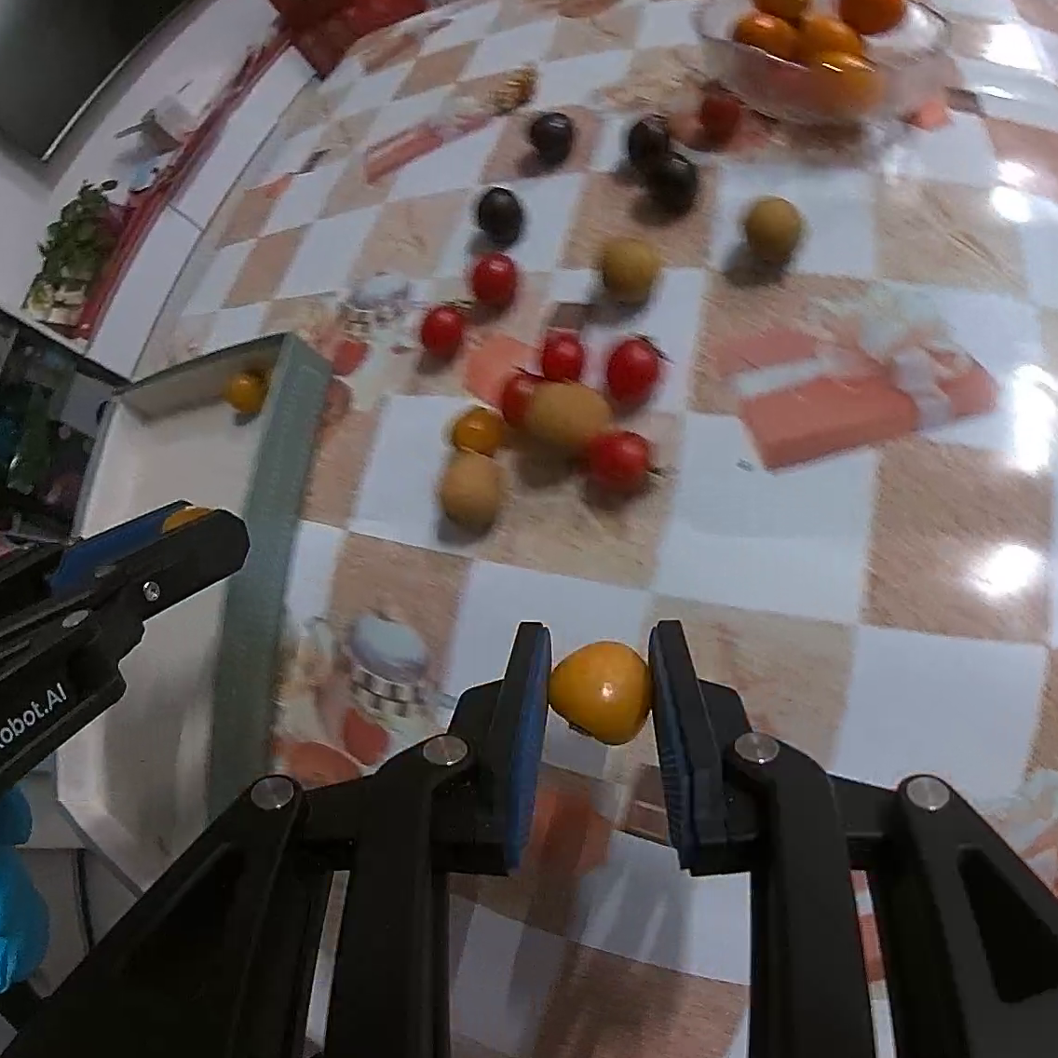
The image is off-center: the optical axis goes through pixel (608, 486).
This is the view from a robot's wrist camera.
Please state where the small brown square tile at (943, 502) is relative to the camera as three numbers (x, y, z) in cm, using axes x forward, y right, z down.
(16.0, 11.1, 0.1)

